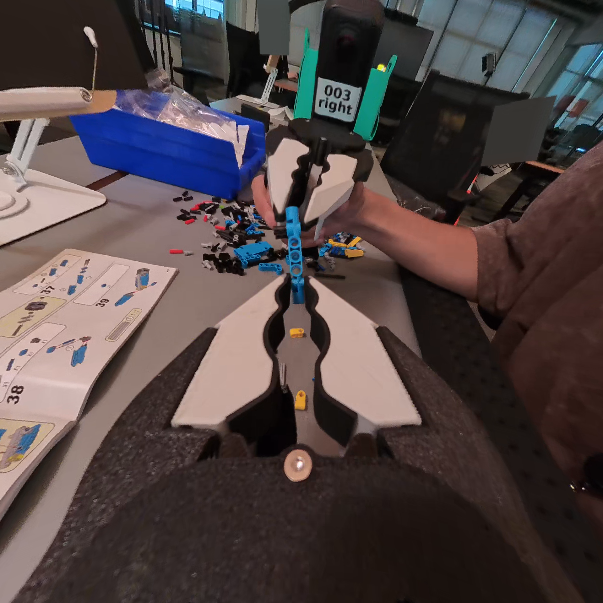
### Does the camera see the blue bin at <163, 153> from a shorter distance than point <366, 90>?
Yep

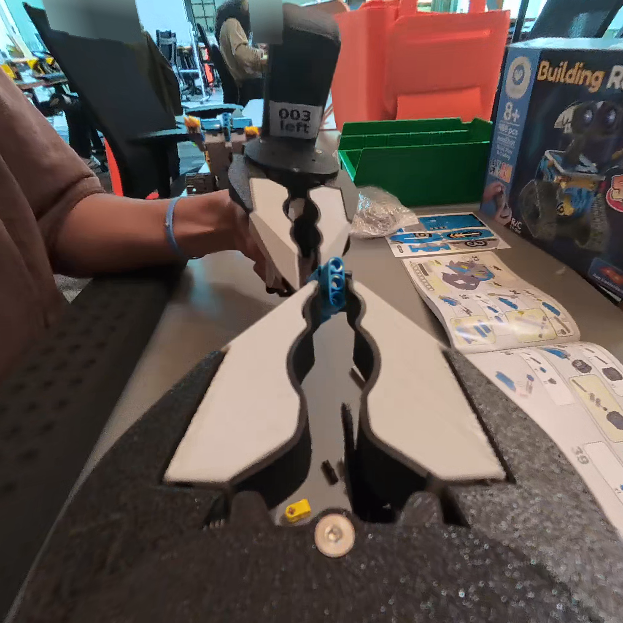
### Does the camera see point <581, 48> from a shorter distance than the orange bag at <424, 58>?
Yep

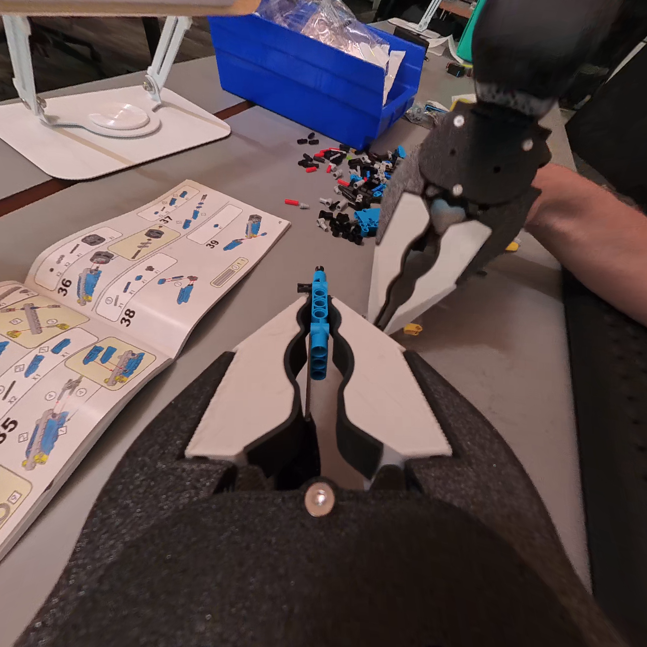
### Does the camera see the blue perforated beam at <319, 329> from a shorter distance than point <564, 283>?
Yep

